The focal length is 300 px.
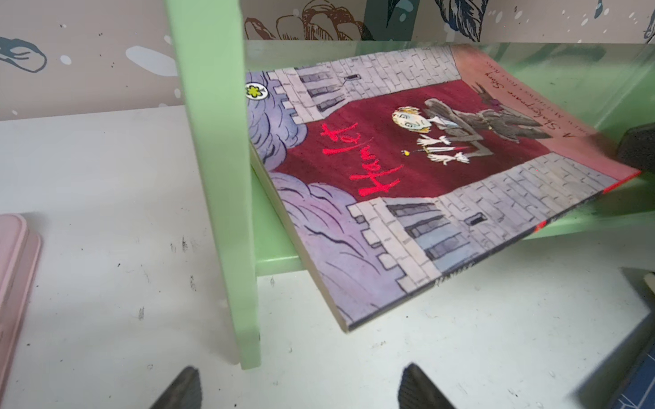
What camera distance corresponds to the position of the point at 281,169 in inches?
5.15

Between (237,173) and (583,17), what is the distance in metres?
0.75

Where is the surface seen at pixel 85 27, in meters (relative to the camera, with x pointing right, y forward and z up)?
(-0.266, 0.308, 0.182)

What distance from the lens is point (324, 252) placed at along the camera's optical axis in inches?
4.33

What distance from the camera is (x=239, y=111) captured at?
2.62 inches

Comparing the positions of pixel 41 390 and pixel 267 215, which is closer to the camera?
pixel 267 215

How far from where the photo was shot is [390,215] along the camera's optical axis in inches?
4.97

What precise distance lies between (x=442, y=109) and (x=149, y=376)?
240 mm

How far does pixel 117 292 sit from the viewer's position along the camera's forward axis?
8.53 inches

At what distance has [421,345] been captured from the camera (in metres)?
0.23

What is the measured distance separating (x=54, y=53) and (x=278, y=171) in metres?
0.37

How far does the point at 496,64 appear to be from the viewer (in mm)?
232

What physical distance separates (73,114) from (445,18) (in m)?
0.53

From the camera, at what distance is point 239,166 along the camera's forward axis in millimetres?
77

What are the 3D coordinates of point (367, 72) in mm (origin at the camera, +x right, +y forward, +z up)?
(24, 190, 76)

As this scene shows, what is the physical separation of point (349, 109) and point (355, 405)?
17.3 cm

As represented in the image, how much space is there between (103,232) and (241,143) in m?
0.25

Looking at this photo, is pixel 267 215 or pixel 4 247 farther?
pixel 4 247

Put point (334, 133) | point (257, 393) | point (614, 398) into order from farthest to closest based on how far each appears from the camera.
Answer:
point (614, 398) → point (257, 393) → point (334, 133)

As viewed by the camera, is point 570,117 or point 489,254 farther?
point 570,117

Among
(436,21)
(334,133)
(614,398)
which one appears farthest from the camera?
(436,21)

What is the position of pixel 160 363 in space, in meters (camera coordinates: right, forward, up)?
(-0.112, 0.192, -0.100)

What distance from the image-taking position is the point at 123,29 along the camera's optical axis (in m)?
0.32
